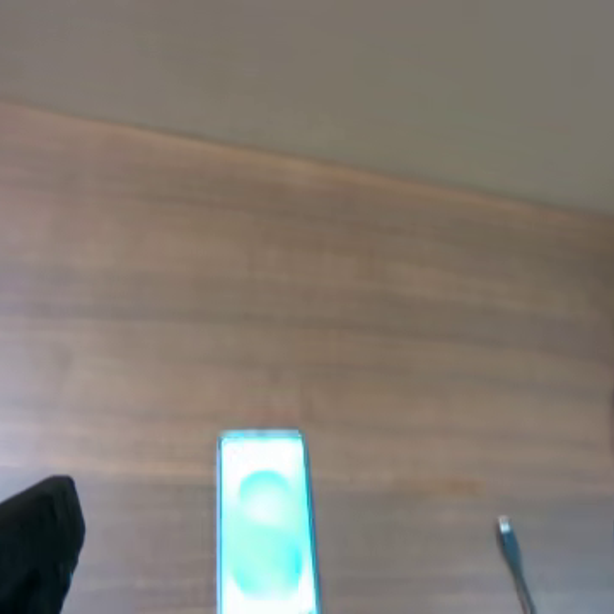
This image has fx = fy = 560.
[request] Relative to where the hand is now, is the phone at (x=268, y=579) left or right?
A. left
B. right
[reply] A. left
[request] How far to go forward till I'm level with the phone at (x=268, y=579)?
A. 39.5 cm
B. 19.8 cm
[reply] B. 19.8 cm
